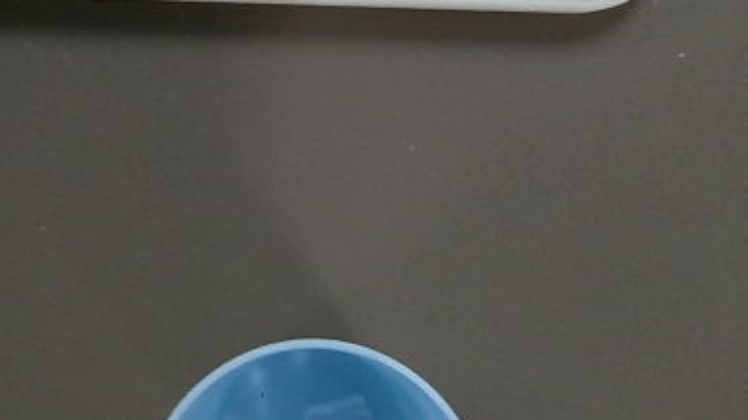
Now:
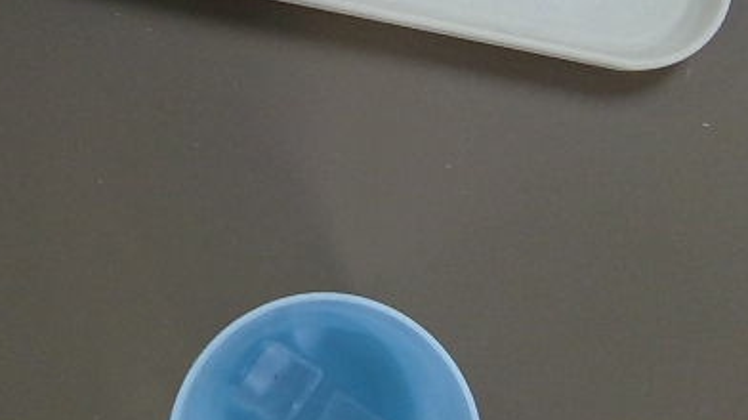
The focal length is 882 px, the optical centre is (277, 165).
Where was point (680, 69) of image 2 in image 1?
out of view
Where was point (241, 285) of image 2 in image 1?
[212, 315]
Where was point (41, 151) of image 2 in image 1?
out of view
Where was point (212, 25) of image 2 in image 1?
[133, 40]
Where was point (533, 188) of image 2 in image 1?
[506, 156]
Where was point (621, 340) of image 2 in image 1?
[624, 303]
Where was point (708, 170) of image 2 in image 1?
[692, 104]
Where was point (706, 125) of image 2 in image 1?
[682, 55]
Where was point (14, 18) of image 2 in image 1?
out of view
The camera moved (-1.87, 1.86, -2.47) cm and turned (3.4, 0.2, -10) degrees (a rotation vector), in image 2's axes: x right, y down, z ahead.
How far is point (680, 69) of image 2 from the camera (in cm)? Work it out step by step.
Same point in image 1: out of view, so can't triangulate
Depth ≈ 31.3 cm
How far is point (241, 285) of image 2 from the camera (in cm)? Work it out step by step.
Same point in image 1: (212, 315)
Lens distortion: small
With the camera's turn undone = (212, 315) rotated by (-3.4, -0.2, 10) degrees = (178, 355)
Disparity in y = 355 - 285 = 70 px
Pixels from centre = 355 - 165 = 190 px
Depth = (focal length × move down - pixels from centre × move ahead) / disparity = (882 × 1.86 - 190 × (-2.47)) / 70 = (1640.52 - (-469.3)) / 70 = 2109.82 / 70 = 30.1 cm
